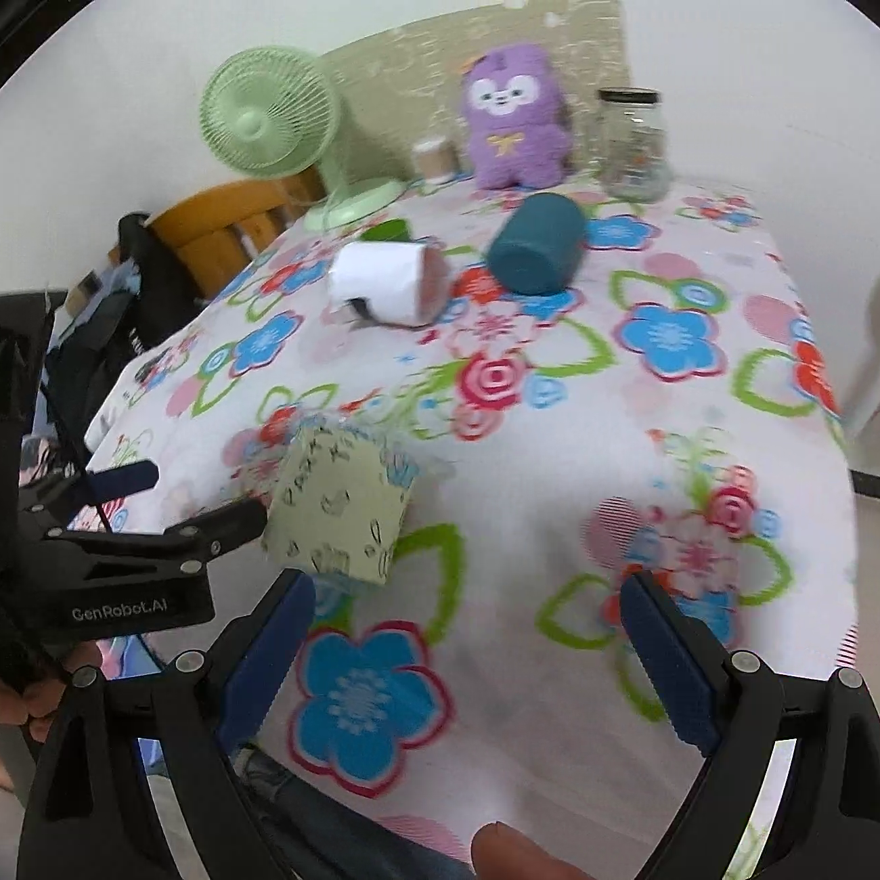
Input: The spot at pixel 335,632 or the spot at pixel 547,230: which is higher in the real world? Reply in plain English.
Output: It's the spot at pixel 547,230.
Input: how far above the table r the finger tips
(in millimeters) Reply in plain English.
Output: The tips are 67 mm up.
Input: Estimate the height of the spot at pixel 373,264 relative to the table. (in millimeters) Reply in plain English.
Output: Its height is 62 mm.
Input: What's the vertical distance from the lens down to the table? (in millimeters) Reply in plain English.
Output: It's 192 mm up.
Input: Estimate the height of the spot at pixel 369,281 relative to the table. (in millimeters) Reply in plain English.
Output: It's 53 mm up.
